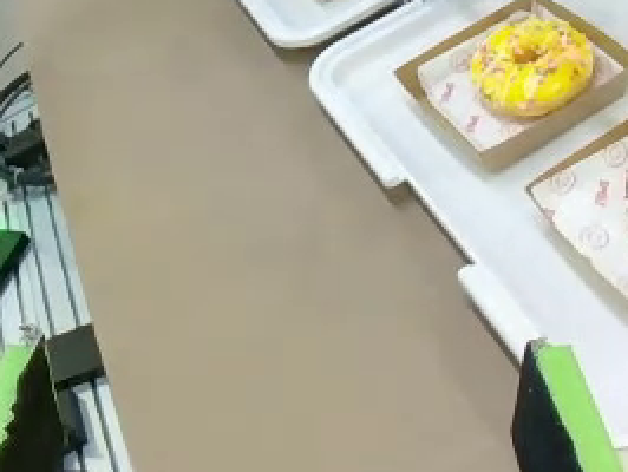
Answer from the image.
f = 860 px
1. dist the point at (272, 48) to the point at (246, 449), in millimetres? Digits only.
415
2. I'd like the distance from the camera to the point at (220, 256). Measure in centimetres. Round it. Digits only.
64
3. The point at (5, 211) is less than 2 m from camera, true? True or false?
true
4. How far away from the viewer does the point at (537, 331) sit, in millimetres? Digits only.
491
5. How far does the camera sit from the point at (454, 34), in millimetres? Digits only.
705
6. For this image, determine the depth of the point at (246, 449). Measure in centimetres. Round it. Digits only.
53
